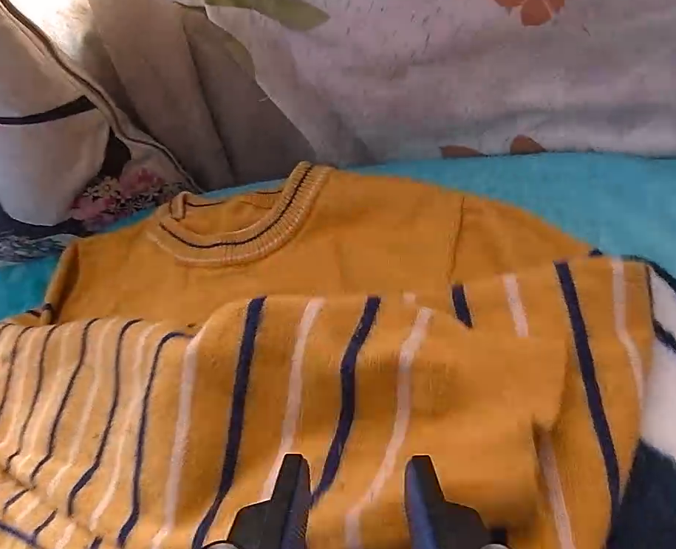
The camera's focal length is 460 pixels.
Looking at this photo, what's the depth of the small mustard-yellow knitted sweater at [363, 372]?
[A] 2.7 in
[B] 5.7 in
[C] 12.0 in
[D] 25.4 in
B
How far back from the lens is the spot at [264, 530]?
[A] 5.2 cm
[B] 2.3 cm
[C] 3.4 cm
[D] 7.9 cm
D
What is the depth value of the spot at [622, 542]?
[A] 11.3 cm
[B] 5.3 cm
A
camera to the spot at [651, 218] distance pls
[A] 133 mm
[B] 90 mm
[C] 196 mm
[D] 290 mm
C
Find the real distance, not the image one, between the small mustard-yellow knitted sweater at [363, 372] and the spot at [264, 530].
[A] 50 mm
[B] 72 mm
B
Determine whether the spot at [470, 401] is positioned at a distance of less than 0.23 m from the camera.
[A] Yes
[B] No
A
